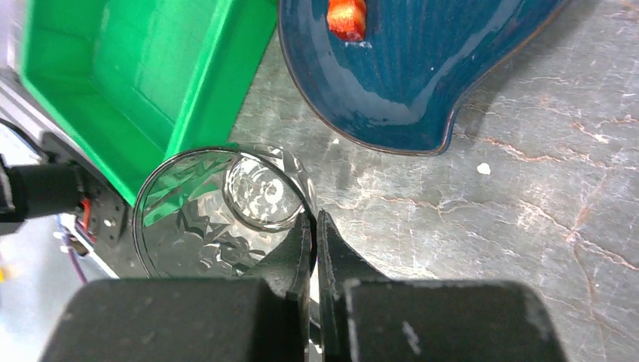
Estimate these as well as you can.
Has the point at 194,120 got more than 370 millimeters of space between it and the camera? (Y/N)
N

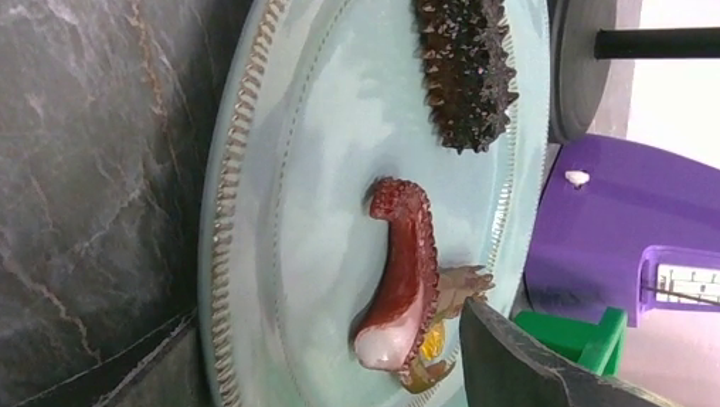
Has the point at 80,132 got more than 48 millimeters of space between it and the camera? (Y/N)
Y

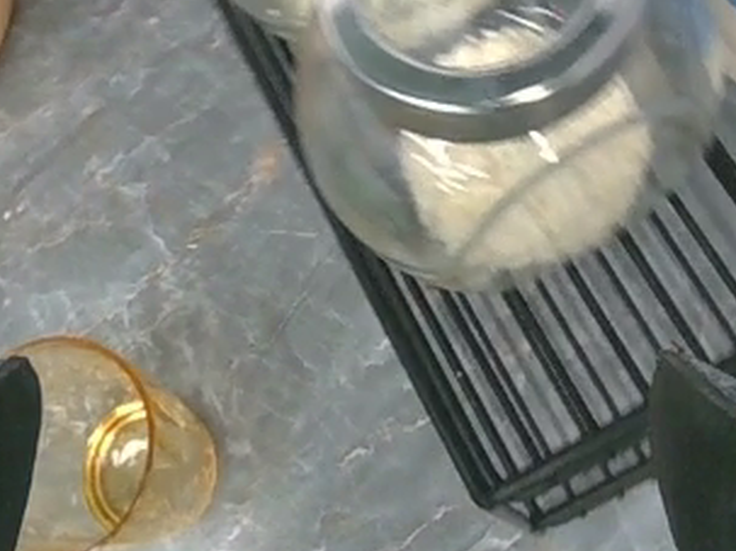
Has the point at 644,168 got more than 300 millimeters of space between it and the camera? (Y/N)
N

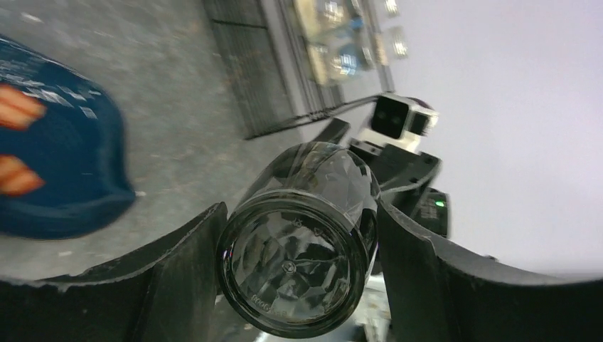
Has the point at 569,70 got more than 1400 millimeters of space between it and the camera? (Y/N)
N

